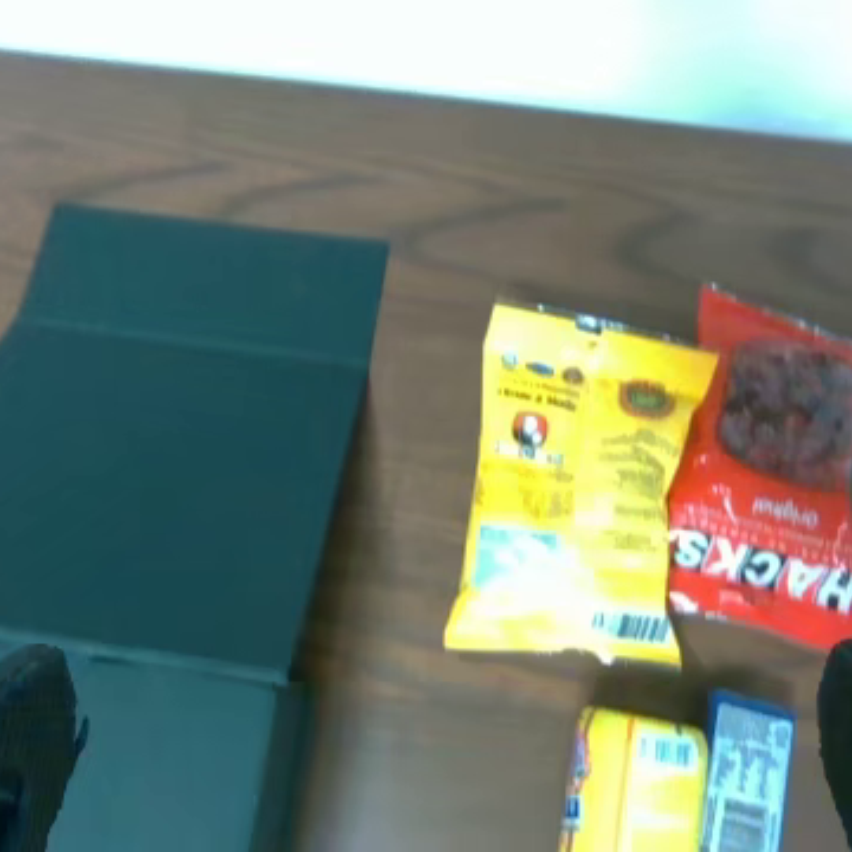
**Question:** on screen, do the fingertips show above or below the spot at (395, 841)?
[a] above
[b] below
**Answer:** a

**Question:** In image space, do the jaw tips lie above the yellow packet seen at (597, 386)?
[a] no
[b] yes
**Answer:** a

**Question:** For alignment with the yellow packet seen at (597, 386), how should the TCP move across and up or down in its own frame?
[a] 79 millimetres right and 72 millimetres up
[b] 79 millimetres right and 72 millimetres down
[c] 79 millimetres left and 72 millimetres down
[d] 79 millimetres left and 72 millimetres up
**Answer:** b

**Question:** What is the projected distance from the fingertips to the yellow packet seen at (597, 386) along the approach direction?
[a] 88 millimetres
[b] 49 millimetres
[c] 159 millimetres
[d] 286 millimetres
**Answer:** d

